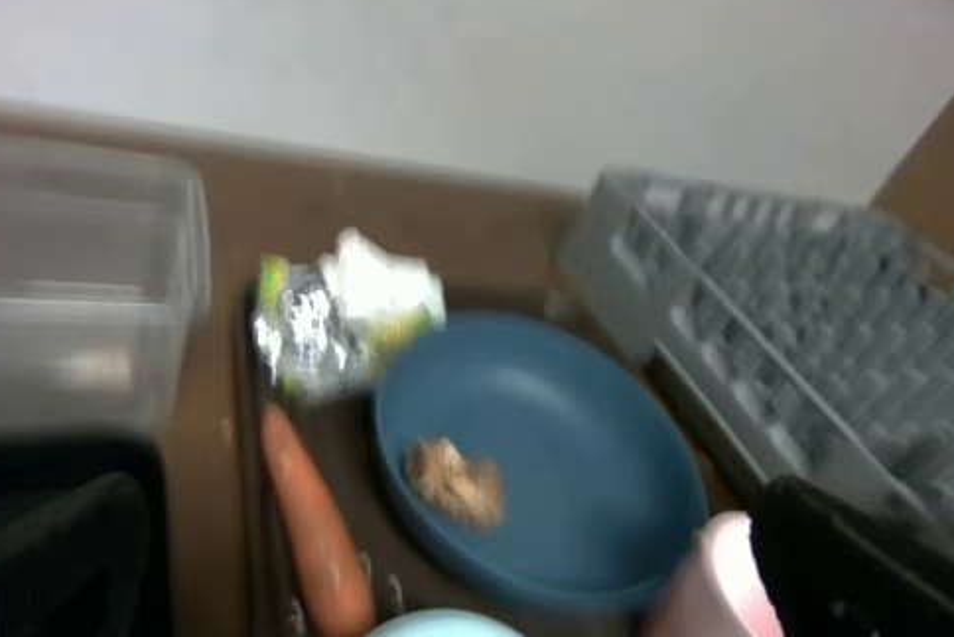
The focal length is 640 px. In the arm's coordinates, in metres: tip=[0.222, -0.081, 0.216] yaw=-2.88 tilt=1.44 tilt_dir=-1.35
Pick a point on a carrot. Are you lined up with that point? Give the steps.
Carrot: at (334, 586)
Where the gripper would land if it went straight down: below the picture
Gap right in the picture ~ 0.014 m
Gap up in the picture ~ 0.097 m
Picture right, in the arm's axes = (cos(yaw), sin(yaw)) = (cos(-2.88), sin(-2.88)) = (-0.966, -0.259)
Picture up, in the arm's axes = (-sin(yaw), cos(yaw)) = (0.259, -0.966)
Move = gap right * picture right + gap up * picture up = 0.014 * (-0.966, -0.259) + 0.097 * (0.259, -0.966) = (0.012, -0.097) m
New position = tip + move = (0.222, -0.081) + (0.012, -0.097) = (0.234, -0.178) m
Distance to move = sqrt(0.012**2 + (-0.097)**2) = 0.098 m
Lined up (within 0.02 m)? 0.098 >= 0.02, so no
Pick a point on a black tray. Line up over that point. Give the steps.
Black tray: at (412, 586)
Where the gripper would land if it went straight down: below the picture
Gap right in the picture ~ 0.058 m
Gap up in the picture ~ 0.119 m
Picture right, in the arm's axes = (cos(yaw), sin(yaw)) = (cos(-2.88), sin(-2.88)) = (-0.966, -0.259)
Picture up, in the arm's axes = (-sin(yaw), cos(yaw)) = (0.259, -0.966)
Move = gap right * picture right + gap up * picture up = 0.058 * (-0.966, -0.259) + 0.119 * (0.259, -0.966) = (-0.025, -0.130) m
New position = tip + move = (0.222, -0.081) + (-0.025, -0.130) = (0.197, -0.211) m
Distance to move = sqrt((-0.025)**2 + (-0.130)**2) = 0.132 m
Lined up already (within 0.02 m)? 0.132 >= 0.02, so no
